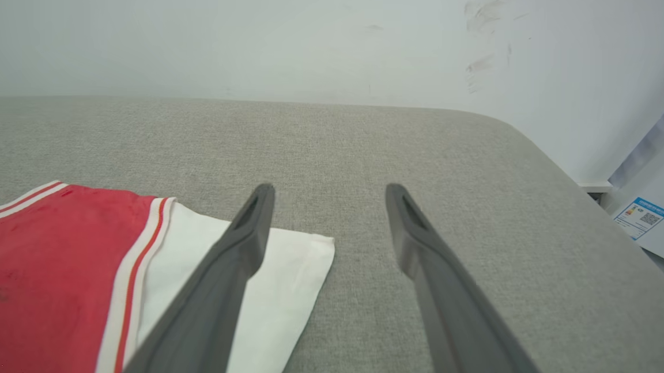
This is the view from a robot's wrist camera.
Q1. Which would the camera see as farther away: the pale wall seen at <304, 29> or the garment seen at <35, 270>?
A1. The pale wall is further away.

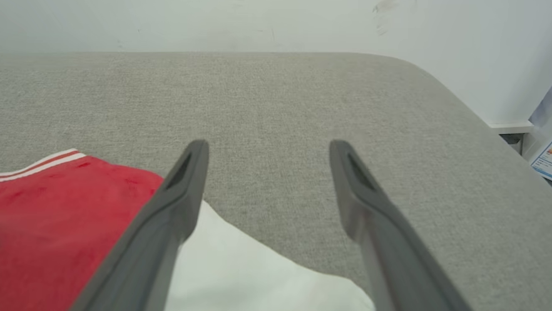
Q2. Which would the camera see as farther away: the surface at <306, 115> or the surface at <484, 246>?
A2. The surface at <306, 115> is further away.

